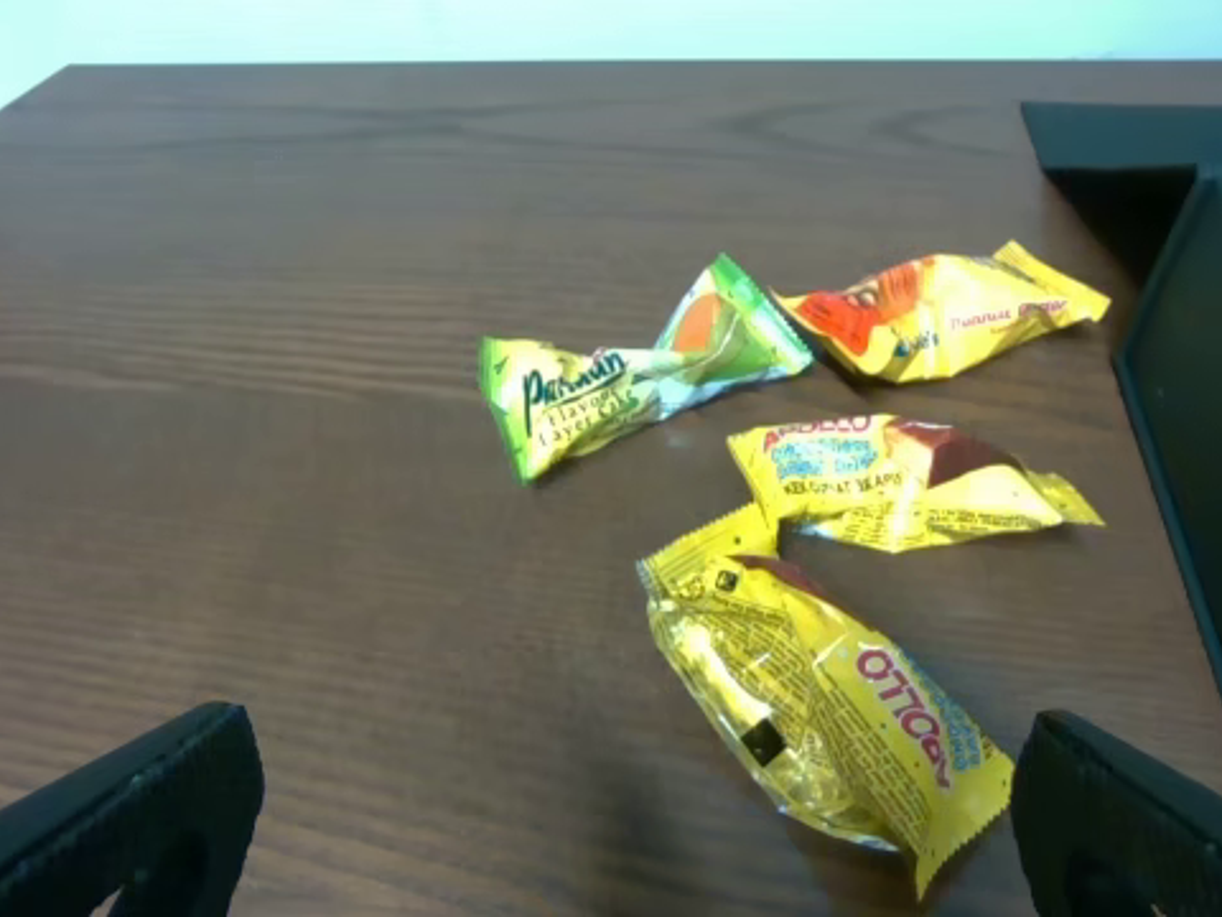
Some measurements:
Am I right that the yellow packet near (x=864, y=750) is wider than 9.3 cm? Write 1 for yes and 0 for no.
0
How far is the green packet near (x=568, y=398) from where the picture was taken? Measure in cm. Tell me briefly.
Roughly 29.3 cm from the viewpoint.
The yellow packet near (x=864, y=750) — how long is it? Measure in cm. Tell me briefly.
About 10.4 cm.
Which is at a greater distance from the camera, the yellow packet near (x=864, y=750) or the Apollo packet near (x=887, y=482)? Answer in a sentence.
That would be the Apollo packet.
